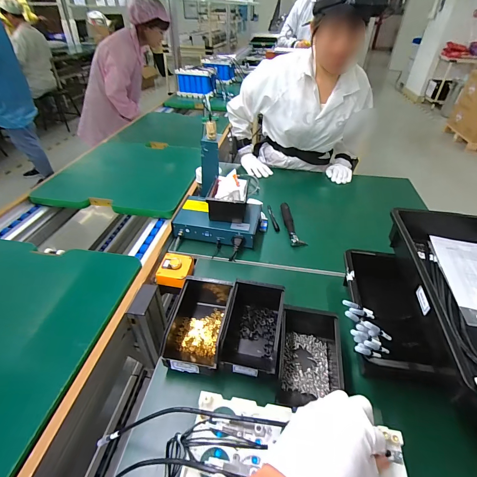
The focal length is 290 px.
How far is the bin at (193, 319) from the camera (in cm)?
57.3
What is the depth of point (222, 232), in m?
0.805
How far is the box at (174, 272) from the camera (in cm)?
68.4
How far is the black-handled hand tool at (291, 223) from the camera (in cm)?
87.3
